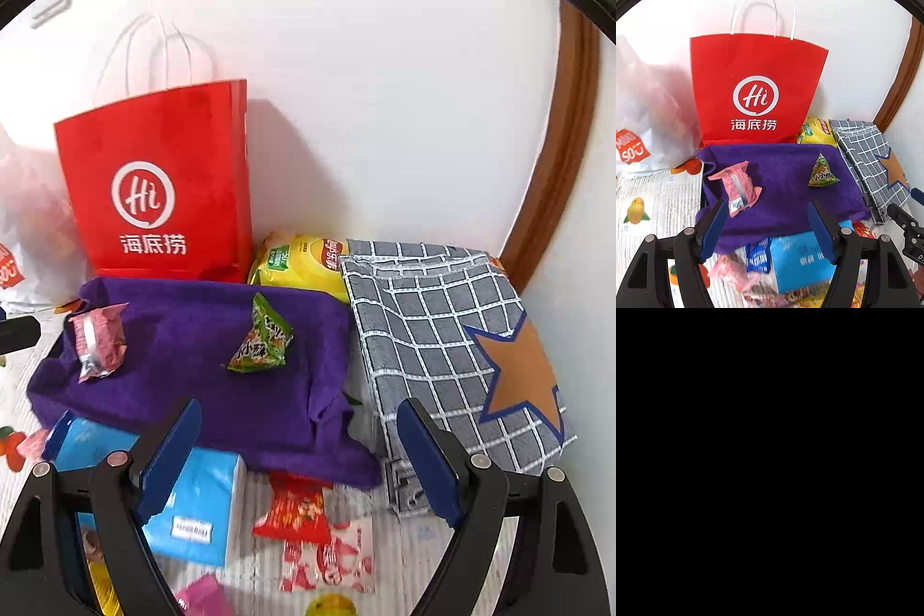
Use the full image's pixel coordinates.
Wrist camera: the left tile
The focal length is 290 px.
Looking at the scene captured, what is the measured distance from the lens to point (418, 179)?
1.251ft

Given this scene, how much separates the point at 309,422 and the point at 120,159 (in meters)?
0.334

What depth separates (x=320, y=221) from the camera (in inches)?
16.76

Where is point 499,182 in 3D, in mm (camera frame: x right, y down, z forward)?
(314, -209, 373)

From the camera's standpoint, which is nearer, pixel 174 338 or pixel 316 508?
pixel 316 508

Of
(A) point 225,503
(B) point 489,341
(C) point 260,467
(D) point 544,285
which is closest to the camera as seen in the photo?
(A) point 225,503

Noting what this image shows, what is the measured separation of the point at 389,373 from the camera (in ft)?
0.827

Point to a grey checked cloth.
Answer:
(435, 341)

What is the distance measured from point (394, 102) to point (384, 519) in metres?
0.466

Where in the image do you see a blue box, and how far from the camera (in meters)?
[193, 502], 0.149 meters

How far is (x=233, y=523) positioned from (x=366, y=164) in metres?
0.426

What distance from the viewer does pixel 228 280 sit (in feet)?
1.166

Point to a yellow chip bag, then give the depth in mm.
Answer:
[298, 263], 378 mm

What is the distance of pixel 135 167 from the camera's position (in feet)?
0.810

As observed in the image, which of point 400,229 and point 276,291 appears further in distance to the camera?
point 400,229

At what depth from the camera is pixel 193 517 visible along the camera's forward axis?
0.464 feet

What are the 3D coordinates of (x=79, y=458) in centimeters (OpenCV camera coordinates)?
(-17.3, 11.3, 14.9)

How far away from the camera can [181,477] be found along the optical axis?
16.0cm

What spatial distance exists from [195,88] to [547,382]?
493 mm

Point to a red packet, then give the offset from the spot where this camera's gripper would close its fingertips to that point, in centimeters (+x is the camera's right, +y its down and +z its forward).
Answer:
(293, 509), offset (-0.7, 10.2, 4.8)

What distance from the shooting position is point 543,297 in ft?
1.308
